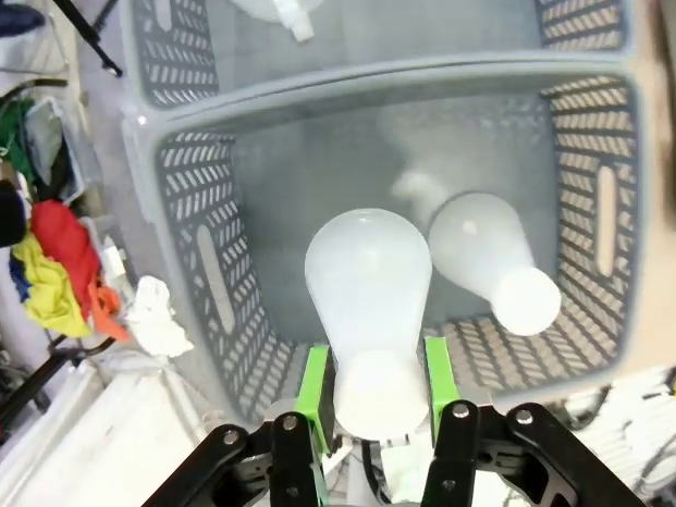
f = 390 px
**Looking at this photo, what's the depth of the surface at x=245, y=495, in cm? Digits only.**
9.5

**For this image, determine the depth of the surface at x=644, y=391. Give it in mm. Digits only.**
542

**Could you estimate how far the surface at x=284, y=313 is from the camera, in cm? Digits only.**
37.2

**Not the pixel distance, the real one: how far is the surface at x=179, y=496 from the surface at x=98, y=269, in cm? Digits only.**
139.1

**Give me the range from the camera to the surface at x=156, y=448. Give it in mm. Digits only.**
1326

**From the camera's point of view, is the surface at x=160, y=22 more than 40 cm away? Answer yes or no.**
No.

